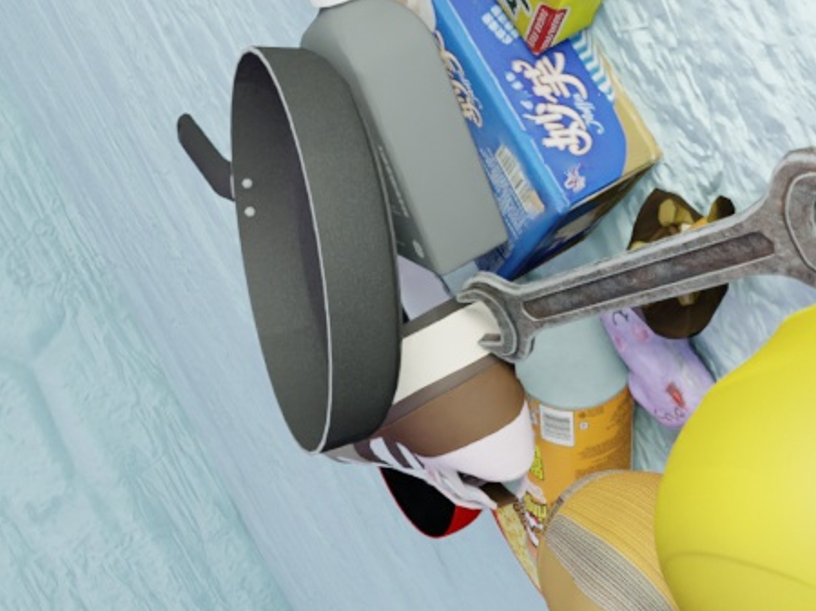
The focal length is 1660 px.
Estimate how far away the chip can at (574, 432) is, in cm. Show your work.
Edge pixels: (535, 336), (544, 523)
Real size parallel to the image plane ≈ 12.0 cm
Apparent size = √((544 − 535)² + (523 − 336)²) = 187 px
Distance from the camera = focal length × real size ÷ apparent size = 1660 × 12.0 ÷ 187 = 106.5 cm
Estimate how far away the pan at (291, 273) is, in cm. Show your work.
Edge pixels: (242, 55), (379, 428)
Real size parallel to the image plane ≈ 21.5 cm
Apparent size = √((379 − 242)² + (428 − 55)²) = 397 px
Distance from the camera = focal length × real size ÷ apparent size = 1660 × 21.5 ÷ 397 = 89.9 cm
